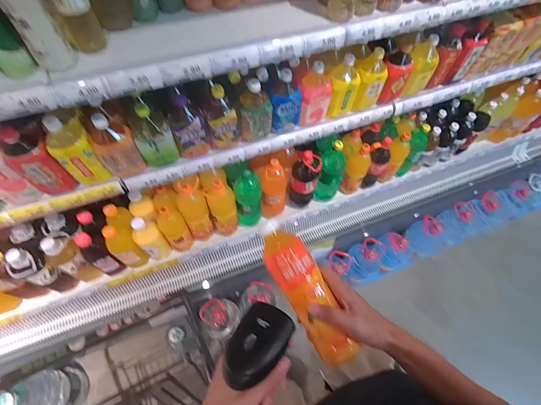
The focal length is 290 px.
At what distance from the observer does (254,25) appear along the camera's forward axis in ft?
2.332

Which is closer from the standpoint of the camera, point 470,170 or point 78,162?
point 78,162

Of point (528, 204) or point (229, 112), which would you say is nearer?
point (229, 112)

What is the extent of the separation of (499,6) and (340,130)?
19.90 inches

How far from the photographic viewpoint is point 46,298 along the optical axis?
3.318 ft

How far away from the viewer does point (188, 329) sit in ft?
3.613

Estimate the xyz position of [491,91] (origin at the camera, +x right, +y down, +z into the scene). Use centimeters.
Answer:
(97.3, -49.1, 126.0)

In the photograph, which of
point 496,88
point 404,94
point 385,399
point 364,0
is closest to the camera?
point 385,399

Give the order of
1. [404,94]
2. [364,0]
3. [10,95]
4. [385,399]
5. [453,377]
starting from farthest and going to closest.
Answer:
1. [404,94]
2. [364,0]
3. [10,95]
4. [385,399]
5. [453,377]

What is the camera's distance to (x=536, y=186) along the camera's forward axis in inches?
55.80

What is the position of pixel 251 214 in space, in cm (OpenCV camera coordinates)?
(-7.4, 4.8, 109.7)

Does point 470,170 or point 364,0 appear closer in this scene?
point 364,0

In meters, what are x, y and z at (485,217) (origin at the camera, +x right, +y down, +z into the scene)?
(1.074, 0.077, 1.424)

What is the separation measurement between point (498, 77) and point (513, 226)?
32.72 inches

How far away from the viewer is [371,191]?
1280 mm

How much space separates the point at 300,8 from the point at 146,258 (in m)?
0.936

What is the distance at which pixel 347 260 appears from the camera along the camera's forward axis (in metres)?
1.165

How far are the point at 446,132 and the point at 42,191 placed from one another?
1.423 m

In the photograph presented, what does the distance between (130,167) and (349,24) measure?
0.669 metres

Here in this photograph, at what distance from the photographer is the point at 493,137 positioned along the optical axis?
139.8 centimetres

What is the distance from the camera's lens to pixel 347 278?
1.140 m

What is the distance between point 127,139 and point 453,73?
1048 mm

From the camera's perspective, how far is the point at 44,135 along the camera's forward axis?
679mm
